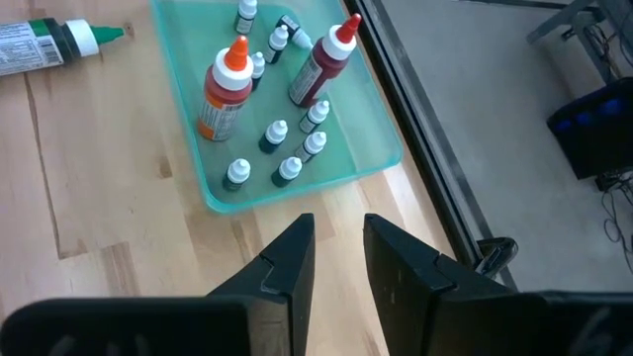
Question: Please report the distance between the lens and the spot at column 516, row 90.
Answer: 2235 mm from the camera.

Question: What's the distance to the spot at column 362, row 335 from the camera position?
Answer: The depth is 298 mm.

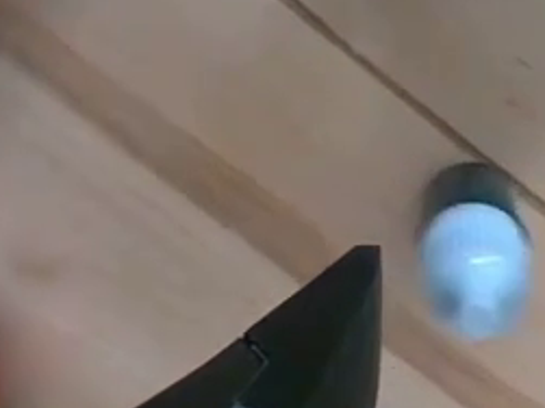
Question: Please report the distance between the lens and the spot at column 452, row 396.
Answer: 150 mm from the camera.

Question: What's the distance to the spot at column 361, row 189 from the camera position?
Answer: The depth is 141 mm.

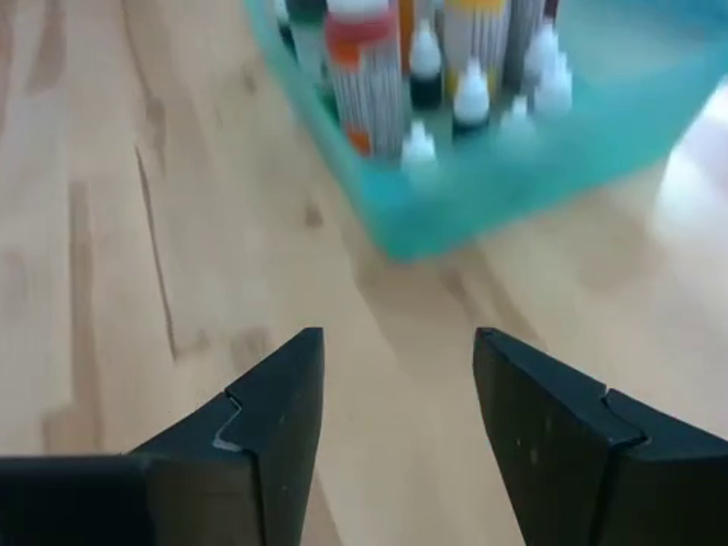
Question: Please report the distance between the lens and the spot at column 684, row 164.
Answer: 250 mm from the camera.

Question: What's the distance to the spot at column 190, row 420 from the camera position?
Answer: The depth is 66 mm.

